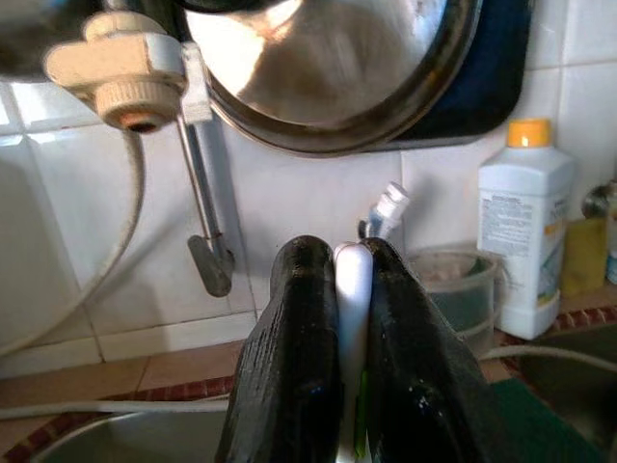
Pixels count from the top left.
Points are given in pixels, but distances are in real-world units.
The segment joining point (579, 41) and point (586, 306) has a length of 298 millimetres.
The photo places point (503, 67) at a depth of 366 millimetres.
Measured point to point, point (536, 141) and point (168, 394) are 442 millimetres apart.
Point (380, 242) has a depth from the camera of 94 millimetres.
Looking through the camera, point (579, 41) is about 419 millimetres away.
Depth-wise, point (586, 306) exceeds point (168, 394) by 61 millimetres.
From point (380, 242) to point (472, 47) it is 334 millimetres.
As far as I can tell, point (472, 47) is 351 millimetres from the camera.
